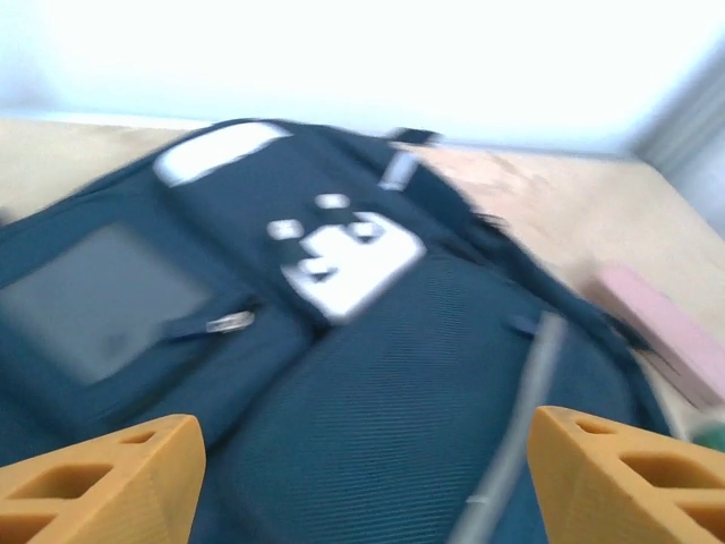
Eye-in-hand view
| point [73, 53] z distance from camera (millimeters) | 405 |
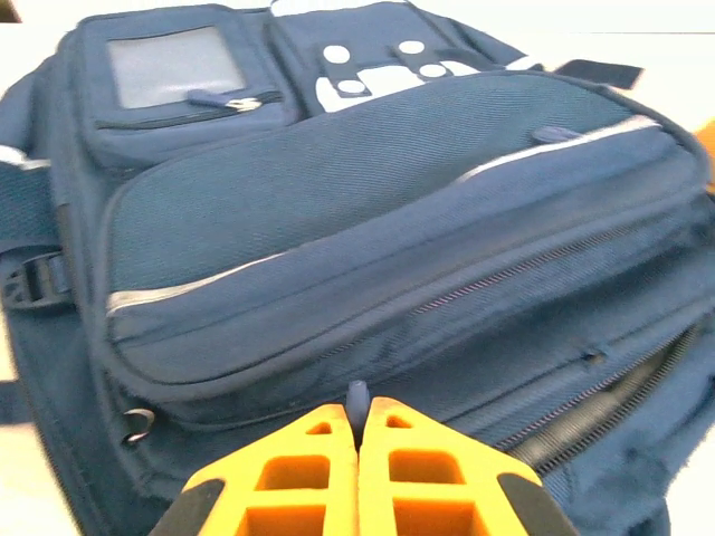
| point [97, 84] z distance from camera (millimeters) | 262 |
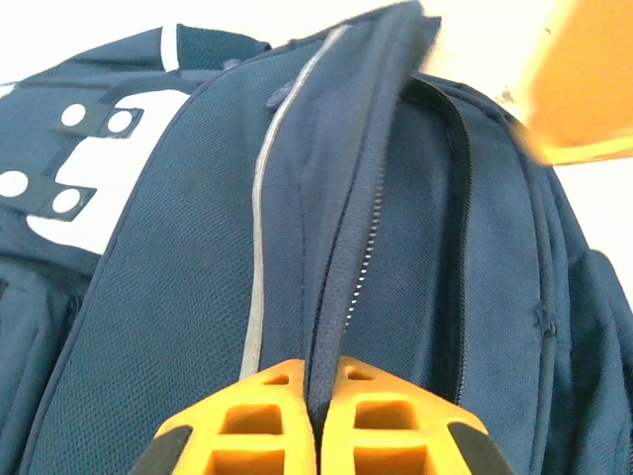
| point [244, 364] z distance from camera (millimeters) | 131 |
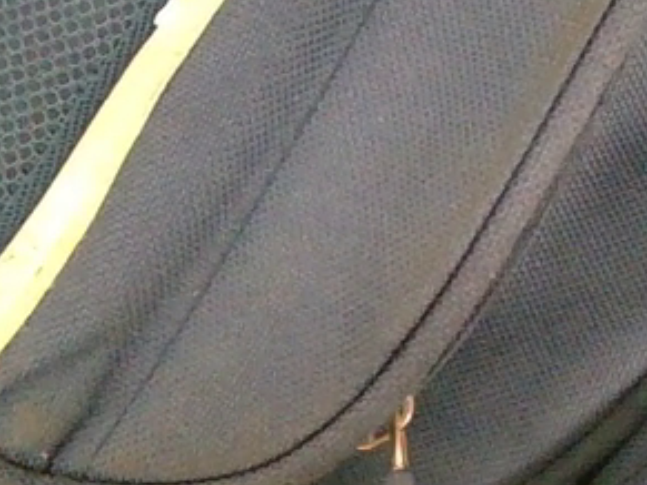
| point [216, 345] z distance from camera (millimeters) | 109 |
